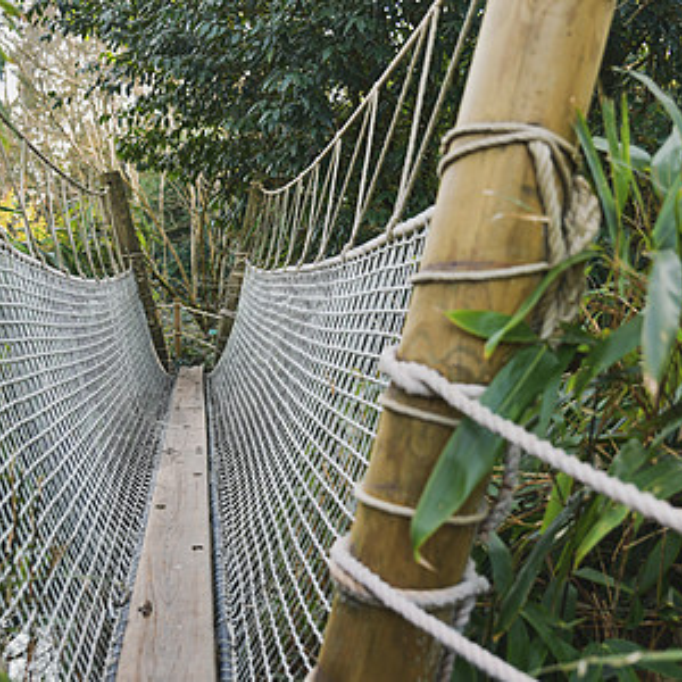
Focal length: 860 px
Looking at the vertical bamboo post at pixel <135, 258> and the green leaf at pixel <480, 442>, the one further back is the vertical bamboo post.
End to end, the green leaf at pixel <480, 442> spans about 0.8 feet.
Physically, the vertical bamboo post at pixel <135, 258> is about 3.7 feet in length.
